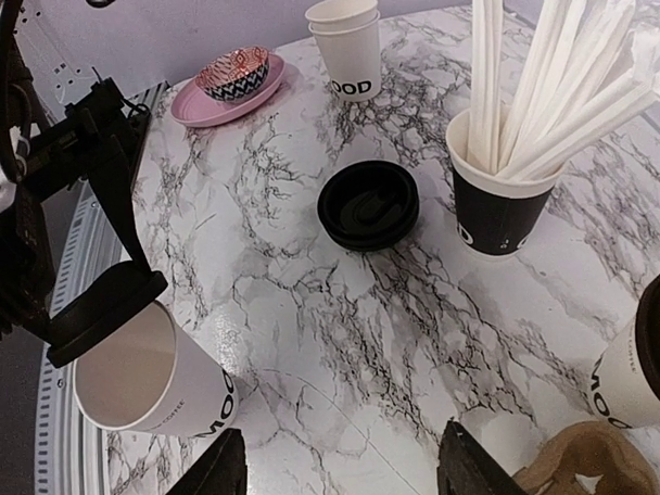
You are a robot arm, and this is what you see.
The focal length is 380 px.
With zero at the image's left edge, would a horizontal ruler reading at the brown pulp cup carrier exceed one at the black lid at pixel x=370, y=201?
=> yes
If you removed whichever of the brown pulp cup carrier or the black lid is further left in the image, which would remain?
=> the brown pulp cup carrier
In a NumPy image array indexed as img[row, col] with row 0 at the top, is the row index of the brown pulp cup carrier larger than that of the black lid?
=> yes
